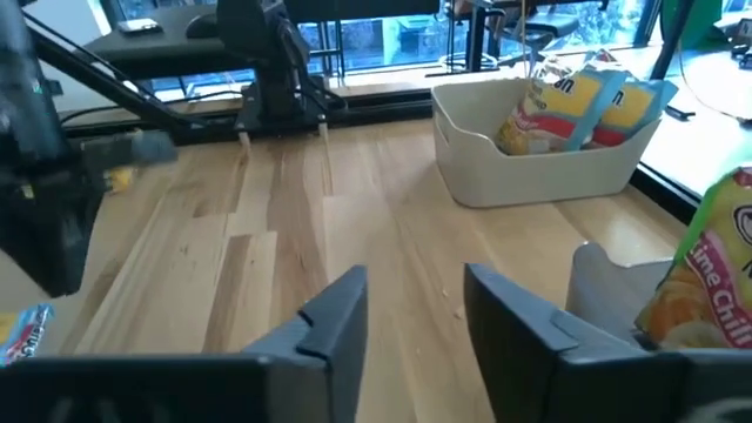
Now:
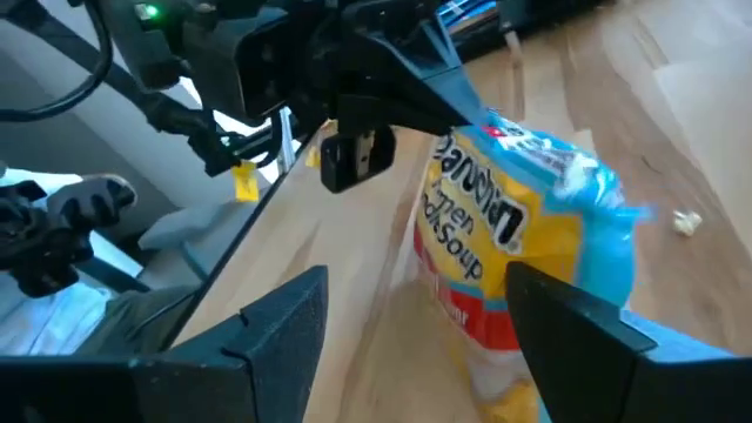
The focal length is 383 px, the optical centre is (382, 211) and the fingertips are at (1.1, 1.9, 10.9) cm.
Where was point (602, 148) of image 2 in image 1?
[280, 247]
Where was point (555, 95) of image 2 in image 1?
[262, 197]
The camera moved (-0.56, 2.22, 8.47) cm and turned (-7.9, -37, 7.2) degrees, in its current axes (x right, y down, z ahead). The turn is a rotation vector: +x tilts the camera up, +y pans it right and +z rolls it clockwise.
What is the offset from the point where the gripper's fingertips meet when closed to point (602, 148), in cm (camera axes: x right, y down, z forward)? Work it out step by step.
Match in image 1: (280, 247)
Lens distortion: small
Corrected for the turn = (280, 247) rotated by (7.9, 37, -7.2) degrees = (539, 189)
Shift in x = 539 − 602 = -63 px
Pixels from centre = 539 − 382 = 157 px
Depth = (focal length × move right − pixels from centre × move ahead) / shift = (383 × (-0.56) − 157 × 8.47) / (-63) = (-214.48 − 1329.79) / (-63) = -1544.27 / (-63) = 24.5 cm
Right of the camera = (x − centre x) × depth / focal length = (602 − 382) × 24.5 / 383 = 14.1 cm
Down from the camera = (y − centre y) × depth / focal length = (148 − 211) × 24.5 / 383 = -4.0 cm
From the fingertips = (right, down, depth) − fingertips = (14.1, -4.0, 24.5) − (1.1, 1.9, 10.9) = (13.0, -5.9, 13.6) cm
Between the fingers? no
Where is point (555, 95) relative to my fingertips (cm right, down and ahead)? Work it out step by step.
Match in image 1: (262, 197)
Lens distortion: small
Corrected for the turn = (262, 197) rotated by (7.9, 37, -7.2) degrees = (514, 141)
Shift in y = 141 − 95 = 46 px
Pixels from centre = 141 − 211 = -70 px
Depth = (focal length × move down − pixels from centre × move ahead) / shift = (383 × 2.22 − (-70) × 8.47) / 46 = (850.26 − (-592.9)) / 46 = 1443.16 / 46 = 31.4 cm
Right of the camera = (x − centre x) × depth / focal length = (555 − 382) × 31.4 / 383 = 14.2 cm
Down from the camera = (y − centre y) × depth / focal length = (95 − 211) × 31.4 / 383 = -9.5 cm
From the fingertips = (right, down, depth) − fingertips = (14.2, -9.5, 31.4) − (1.1, 1.9, 10.9) = (13.1, -11.4, 20.5) cm
Between the fingers? no
